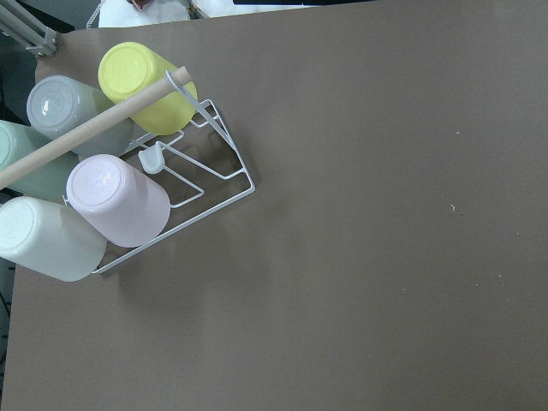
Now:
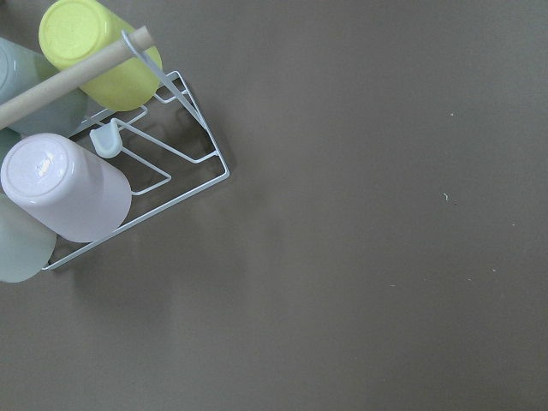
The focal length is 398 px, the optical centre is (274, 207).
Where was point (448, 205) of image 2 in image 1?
[455, 215]
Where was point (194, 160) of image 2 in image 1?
[224, 176]
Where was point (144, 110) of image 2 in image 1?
[181, 133]
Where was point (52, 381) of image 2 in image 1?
[98, 372]
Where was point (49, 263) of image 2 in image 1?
[98, 267]
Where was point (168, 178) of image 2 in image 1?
[201, 192]
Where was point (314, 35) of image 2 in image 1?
[331, 65]
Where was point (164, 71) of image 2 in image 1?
[199, 100]
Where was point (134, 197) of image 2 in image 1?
[172, 209]
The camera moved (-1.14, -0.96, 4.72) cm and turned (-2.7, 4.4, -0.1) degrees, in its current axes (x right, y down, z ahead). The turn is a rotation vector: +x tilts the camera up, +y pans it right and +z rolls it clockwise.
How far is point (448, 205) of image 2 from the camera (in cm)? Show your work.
Match in image 1: (455, 215)
Lens distortion: small
With the camera's turn undone = (455, 215) rotated by (2.7, -4.4, 0.1) degrees = (419, 197)
Parallax in x = 419 - 448 = -29 px
Pixels from centre = 419 - 274 = 145 px
Depth = (focal length × move right - pixels from centre × move ahead) / parallax = (398 × (-1.14) - 145 × 4.72) / (-29) = (-453.72 - 684.4) / (-29) = -1138.12 / (-29) = 39.2 cm
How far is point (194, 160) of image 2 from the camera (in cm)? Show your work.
Match in image 1: (224, 176)
Lens distortion: small
With the camera's turn undone = (224, 176) rotated by (2.7, -4.4, 0.1) degrees = (192, 156)
Parallax in y = 156 - 160 = -4 px, too small to triangulate
Depth ≈ 42.0 cm
